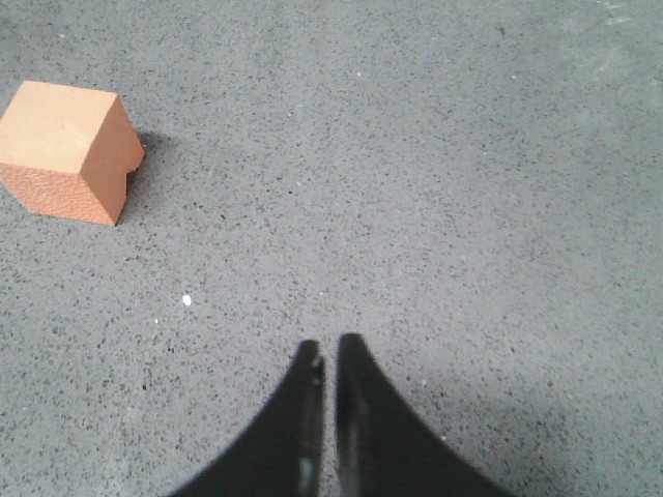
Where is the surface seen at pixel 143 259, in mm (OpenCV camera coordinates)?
(-118, 15, 328)

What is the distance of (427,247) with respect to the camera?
0.343 meters

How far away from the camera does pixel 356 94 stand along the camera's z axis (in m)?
0.408

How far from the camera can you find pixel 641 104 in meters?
0.418

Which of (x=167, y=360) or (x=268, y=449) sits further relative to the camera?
(x=167, y=360)

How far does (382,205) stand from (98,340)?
0.200m

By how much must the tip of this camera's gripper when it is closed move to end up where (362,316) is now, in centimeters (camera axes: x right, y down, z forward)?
(1.8, 1.8, 20.0)

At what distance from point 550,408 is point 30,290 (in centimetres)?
31.7

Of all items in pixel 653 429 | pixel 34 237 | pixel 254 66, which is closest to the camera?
pixel 653 429

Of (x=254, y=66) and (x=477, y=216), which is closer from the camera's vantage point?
(x=477, y=216)

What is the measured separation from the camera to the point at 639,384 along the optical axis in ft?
1.000

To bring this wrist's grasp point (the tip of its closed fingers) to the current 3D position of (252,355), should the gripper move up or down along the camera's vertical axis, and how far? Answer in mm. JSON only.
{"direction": "down", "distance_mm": 38}

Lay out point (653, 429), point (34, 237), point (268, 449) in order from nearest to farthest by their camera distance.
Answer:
point (268, 449), point (653, 429), point (34, 237)

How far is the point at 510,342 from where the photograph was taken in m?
0.314

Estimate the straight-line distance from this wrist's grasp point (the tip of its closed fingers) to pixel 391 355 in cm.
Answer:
19.6

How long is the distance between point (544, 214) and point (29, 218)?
34.9 centimetres

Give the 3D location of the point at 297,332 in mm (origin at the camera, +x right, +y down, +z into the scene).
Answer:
(-18, 59, 310)

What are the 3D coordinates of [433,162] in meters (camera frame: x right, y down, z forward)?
(0.078, -0.055, 0.379)

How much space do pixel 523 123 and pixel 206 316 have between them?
0.280 metres

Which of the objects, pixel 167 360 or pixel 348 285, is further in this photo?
pixel 348 285

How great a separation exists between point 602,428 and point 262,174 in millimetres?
264

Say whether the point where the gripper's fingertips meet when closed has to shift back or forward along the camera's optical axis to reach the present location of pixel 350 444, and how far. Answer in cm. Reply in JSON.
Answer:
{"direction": "back", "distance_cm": 3.0}

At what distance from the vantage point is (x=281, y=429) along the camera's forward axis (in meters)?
0.077

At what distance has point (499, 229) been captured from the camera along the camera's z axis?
353mm

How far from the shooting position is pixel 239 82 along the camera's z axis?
0.407m

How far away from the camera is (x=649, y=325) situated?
32.4 cm

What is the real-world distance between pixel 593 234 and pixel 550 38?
198 mm
